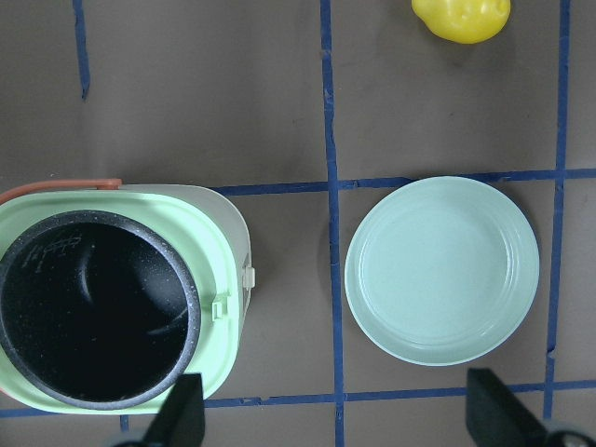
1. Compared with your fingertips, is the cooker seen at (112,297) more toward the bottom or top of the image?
top
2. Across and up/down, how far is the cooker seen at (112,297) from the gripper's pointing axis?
left: 18.6 centimeters and down: 3.2 centimeters
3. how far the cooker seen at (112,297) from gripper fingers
30.2 centimeters
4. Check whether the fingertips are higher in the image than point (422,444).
yes
